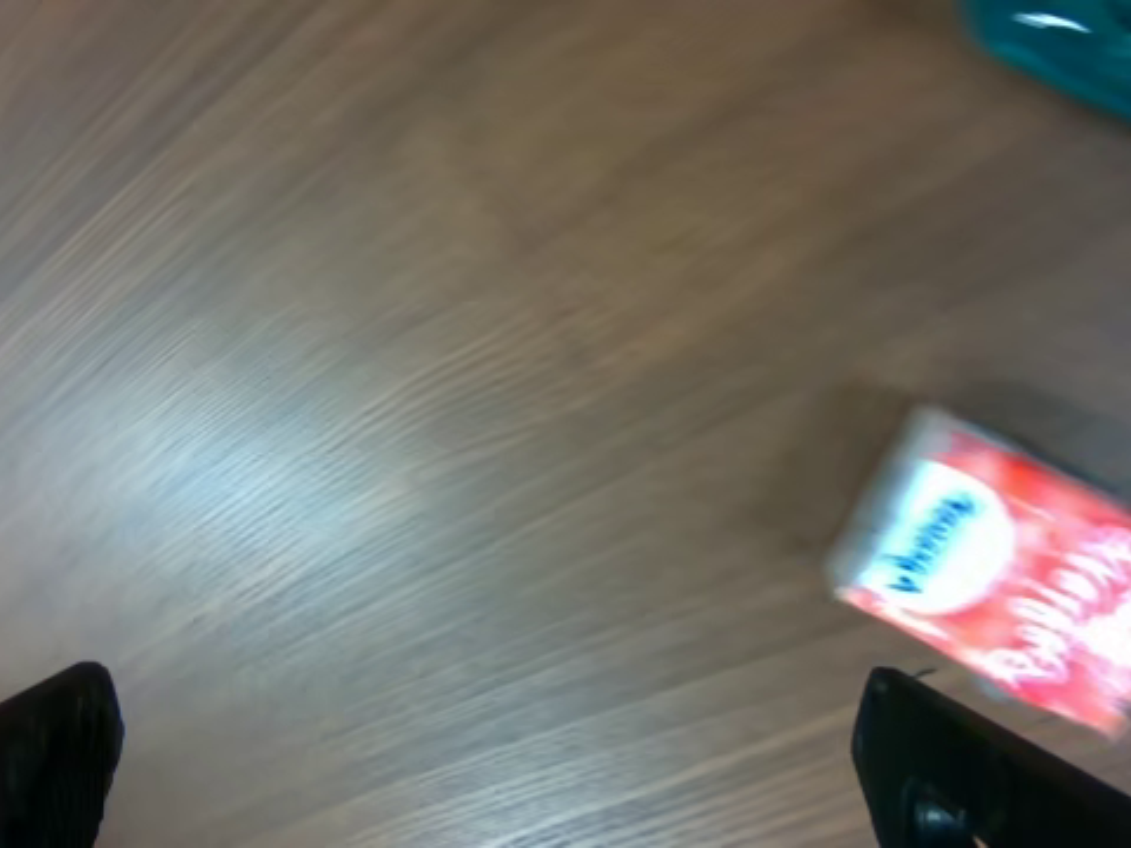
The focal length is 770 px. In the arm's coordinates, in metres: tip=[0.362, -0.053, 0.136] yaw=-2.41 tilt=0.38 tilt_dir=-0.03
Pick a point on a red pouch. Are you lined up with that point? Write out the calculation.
Red pouch: pixel (1035, 592)
Going straight down, the gripper lands at: (622, 457)
Gap right in the image ≈ 0.100 m
Gap up in the image ≈ -0.017 m
Image right, in the arm's axes = (cos(yaw), sin(yaw)) = (cos(-2.41), sin(-2.41)) = (-0.744, -0.668)
Image up, in the arm's axes = (-sin(yaw), cos(yaw)) = (0.668, -0.744)
Move = gap right × image right + gap up × image up = 0.100 × (-0.744, -0.668) + (-0.017) × (0.668, -0.744) = (-0.086, -0.054) m
New position = tip + move = (0.362, -0.053) + (-0.086, -0.054) = (0.276, -0.107) m
Distance to move = √((-0.086)² + (-0.054)²) = 0.102 m
Lined up (within 0.02 m)? 0.102 ≥ 0.02, so no
